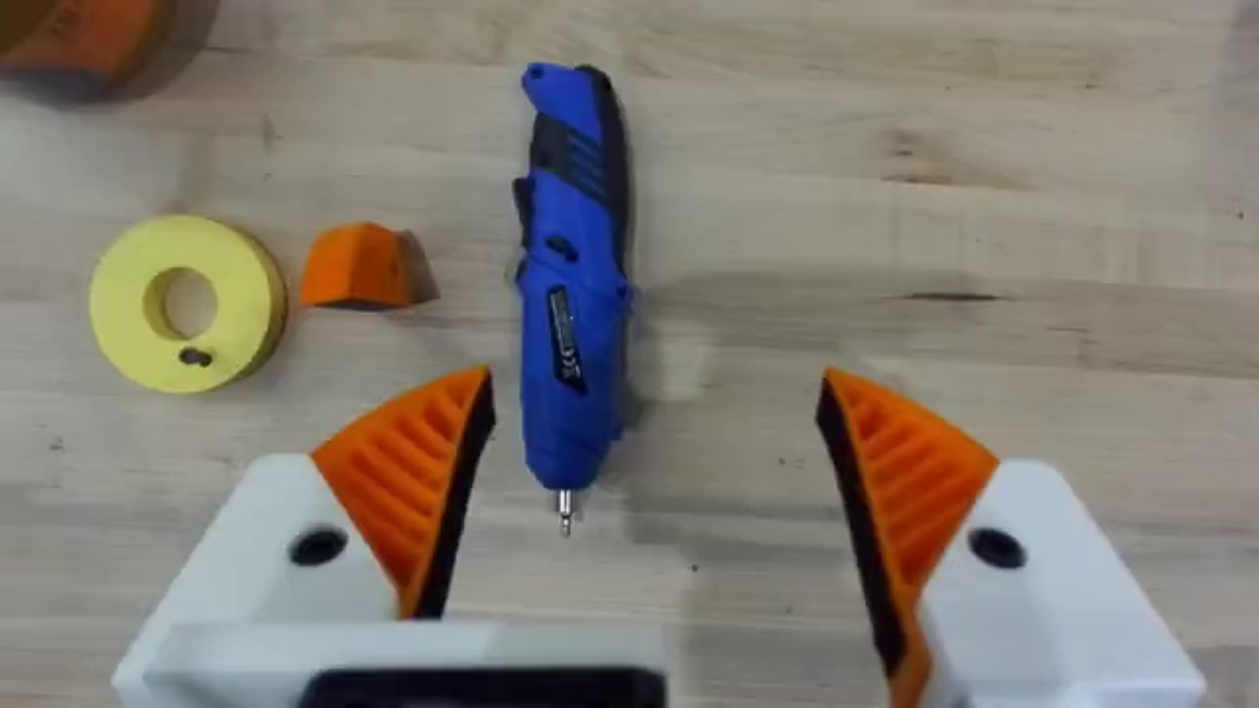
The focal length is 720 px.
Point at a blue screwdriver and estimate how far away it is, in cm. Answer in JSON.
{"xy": [575, 187], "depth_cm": 33.8}
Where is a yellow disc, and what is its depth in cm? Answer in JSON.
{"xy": [168, 244], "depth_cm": 35.7}
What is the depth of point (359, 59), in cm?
37.3
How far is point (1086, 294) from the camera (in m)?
0.379
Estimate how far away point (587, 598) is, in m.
0.379
